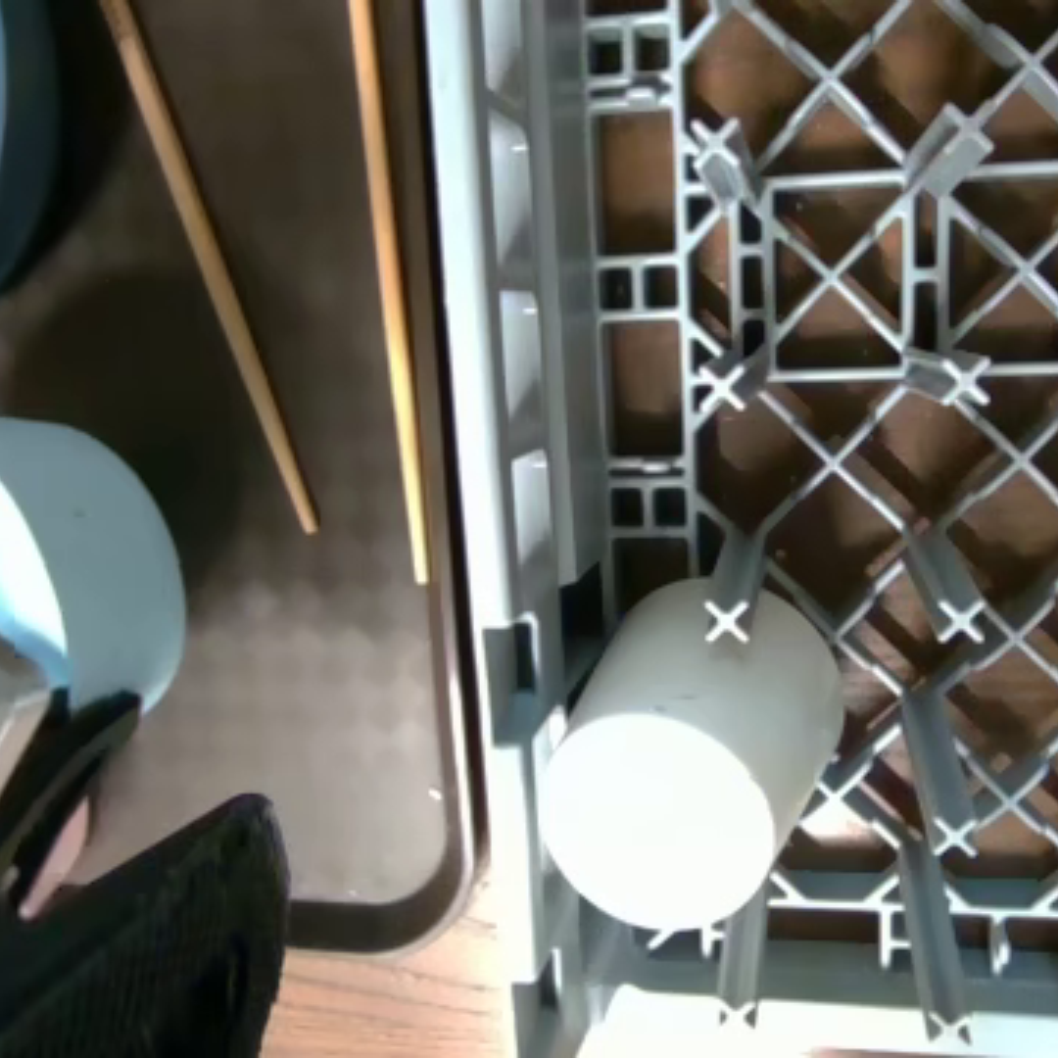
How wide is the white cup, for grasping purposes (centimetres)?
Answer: 6
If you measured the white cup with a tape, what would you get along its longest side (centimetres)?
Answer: 10
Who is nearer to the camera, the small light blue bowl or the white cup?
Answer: white cup
